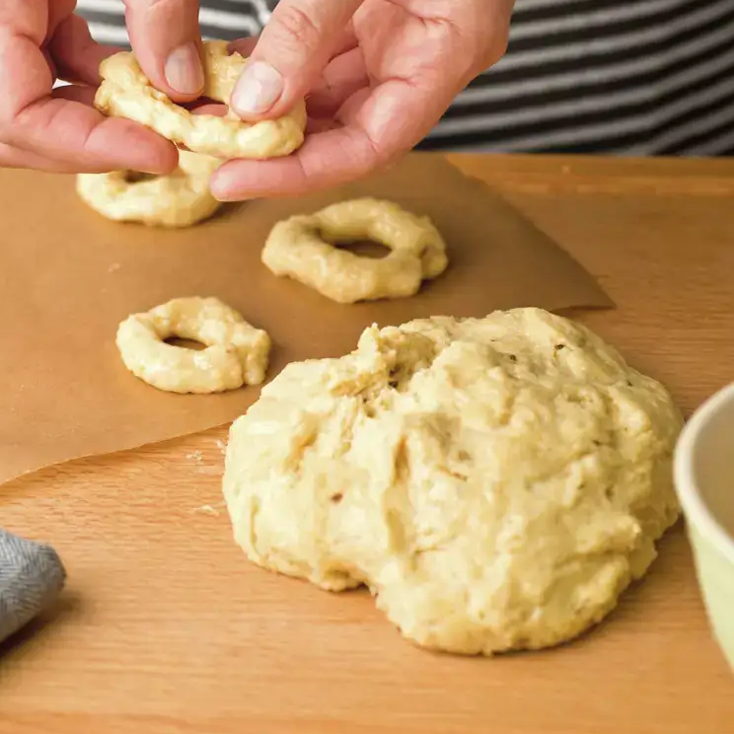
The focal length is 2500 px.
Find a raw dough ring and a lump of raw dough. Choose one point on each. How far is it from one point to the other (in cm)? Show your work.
Raw dough ring: pixel (189, 123), depth ≈ 88.9 cm
Lump of raw dough: pixel (463, 478), depth ≈ 81.0 cm
Offset in the image plane ≈ 14.6 cm
Depth offset = 88.9 − 81.0 = 7.9 cm
Straight-line distance = √(offset in the image plane² + depth offset²) = √(14.6² + 7.9²) = 16.6 cm
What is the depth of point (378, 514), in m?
0.808
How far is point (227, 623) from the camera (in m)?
0.805
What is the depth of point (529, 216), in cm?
101.6
